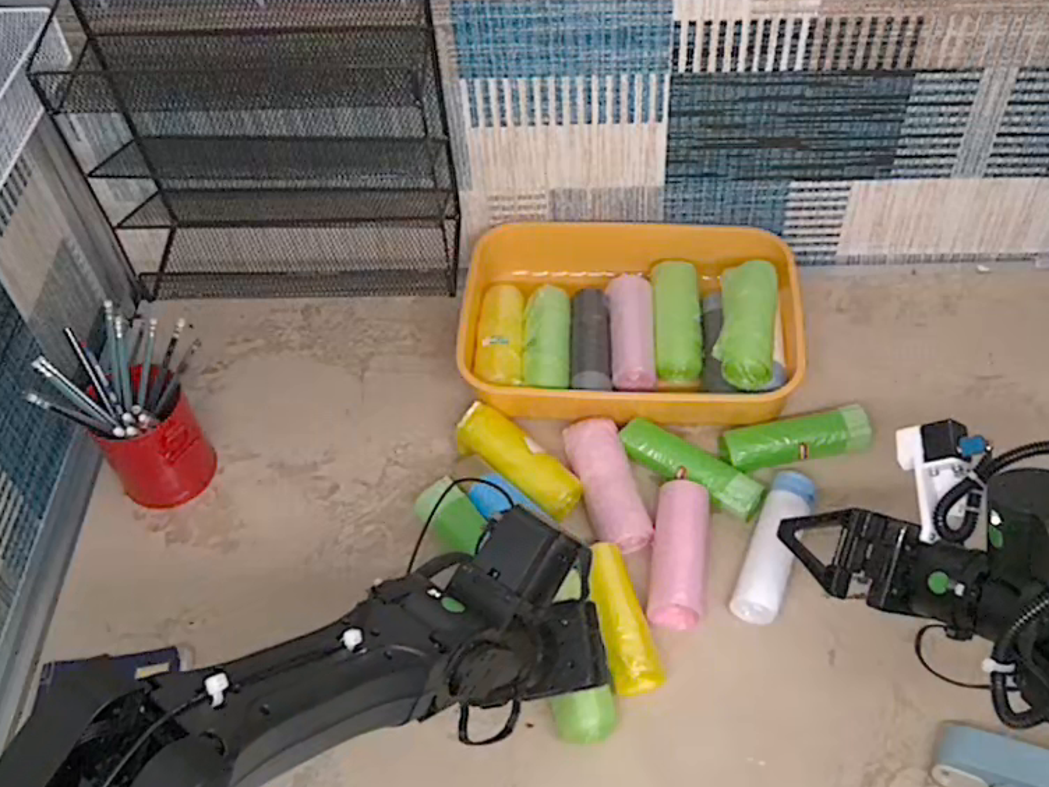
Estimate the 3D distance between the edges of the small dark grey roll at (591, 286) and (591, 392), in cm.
12.8
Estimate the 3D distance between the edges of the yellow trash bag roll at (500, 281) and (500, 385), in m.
0.136
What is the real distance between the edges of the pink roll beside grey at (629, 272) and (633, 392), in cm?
14.1
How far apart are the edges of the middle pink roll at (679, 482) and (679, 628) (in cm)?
14.1
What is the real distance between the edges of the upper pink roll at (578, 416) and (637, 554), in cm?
15.2
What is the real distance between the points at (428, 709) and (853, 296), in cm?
76.5
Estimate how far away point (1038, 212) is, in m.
1.218
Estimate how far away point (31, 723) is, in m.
0.470
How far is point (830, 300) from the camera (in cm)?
121.1
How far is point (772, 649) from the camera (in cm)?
93.7
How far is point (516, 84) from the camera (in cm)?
107.7
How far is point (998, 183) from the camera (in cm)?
118.4
